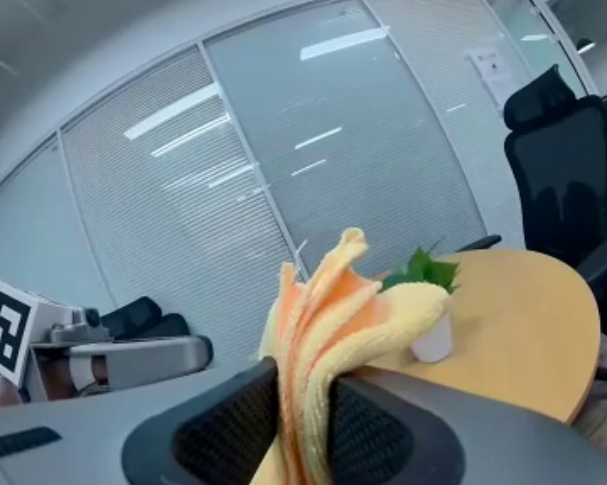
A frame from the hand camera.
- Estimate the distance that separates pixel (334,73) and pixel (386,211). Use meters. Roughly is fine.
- Around 0.86 meters
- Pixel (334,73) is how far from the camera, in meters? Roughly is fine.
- Around 1.30 meters
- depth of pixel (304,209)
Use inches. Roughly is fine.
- Around 52 inches
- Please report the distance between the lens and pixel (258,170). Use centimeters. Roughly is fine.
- Around 129 centimeters
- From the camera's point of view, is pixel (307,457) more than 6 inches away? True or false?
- False
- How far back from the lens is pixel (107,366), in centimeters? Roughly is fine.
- Around 13 centimeters
